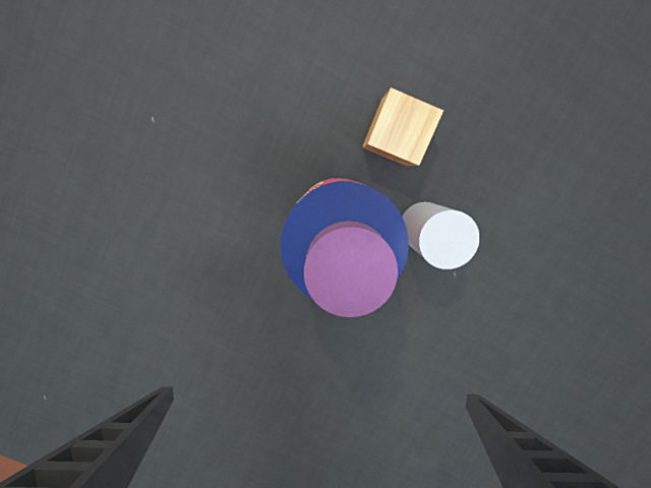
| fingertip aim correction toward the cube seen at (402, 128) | Right 4 cm, up 9 cm |
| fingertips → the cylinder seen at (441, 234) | 12 cm |
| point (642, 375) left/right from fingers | Right 24 cm |
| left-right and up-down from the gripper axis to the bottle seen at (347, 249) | Right 1 cm, up 4 cm |
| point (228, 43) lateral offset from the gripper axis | Left 6 cm |
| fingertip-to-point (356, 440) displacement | Right 3 cm, down 15 cm, forward 14 cm |
